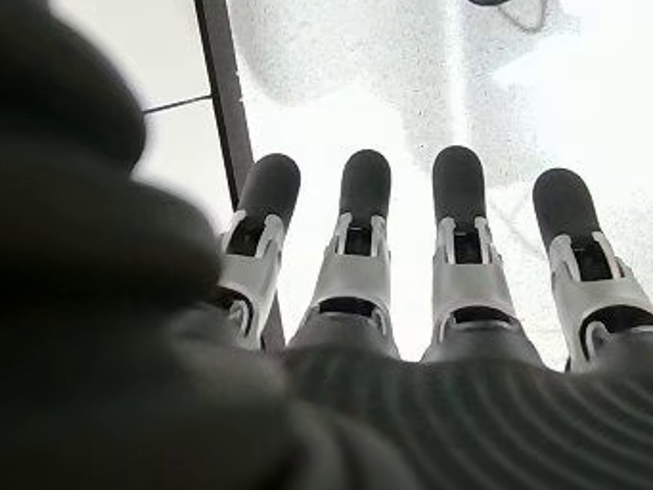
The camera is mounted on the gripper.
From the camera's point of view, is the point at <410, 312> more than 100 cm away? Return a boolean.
false
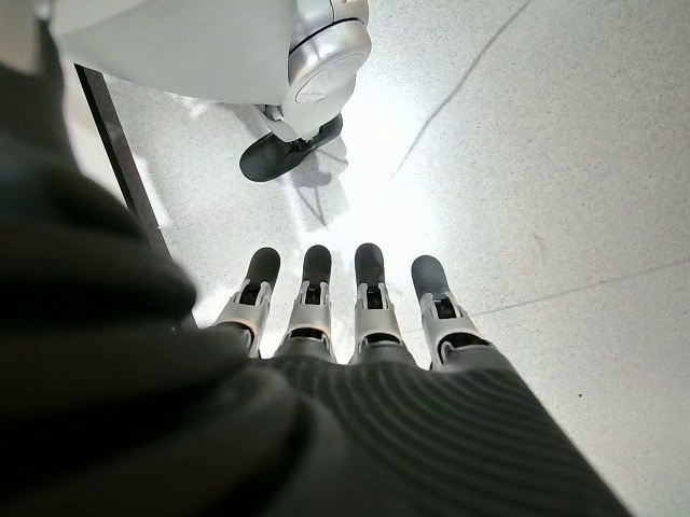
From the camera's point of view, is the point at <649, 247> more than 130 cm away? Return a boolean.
false
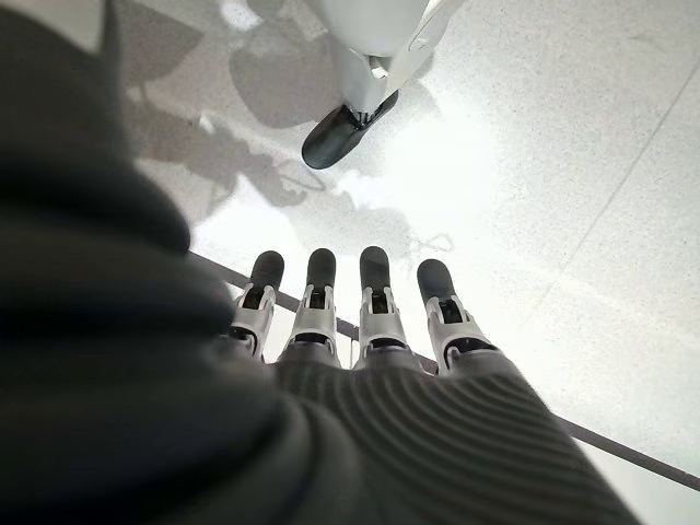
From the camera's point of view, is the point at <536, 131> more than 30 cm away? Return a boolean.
true
